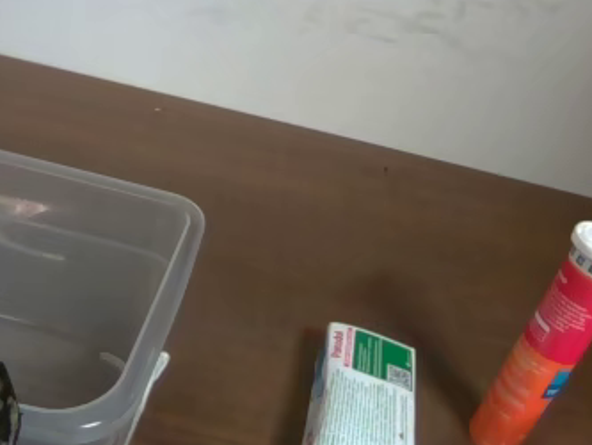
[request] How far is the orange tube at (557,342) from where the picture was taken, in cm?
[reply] The camera is 27.3 cm from the orange tube at (557,342).
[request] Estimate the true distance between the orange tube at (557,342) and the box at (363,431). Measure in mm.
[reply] Approximately 99 mm.
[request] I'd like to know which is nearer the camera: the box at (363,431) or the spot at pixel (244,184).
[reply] Pretty sure it's the box at (363,431).
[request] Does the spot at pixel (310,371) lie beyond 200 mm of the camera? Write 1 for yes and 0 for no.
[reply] 1
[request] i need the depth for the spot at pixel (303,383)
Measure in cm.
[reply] 33.0 cm.
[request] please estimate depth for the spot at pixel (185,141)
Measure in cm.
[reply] Its depth is about 53.6 cm.
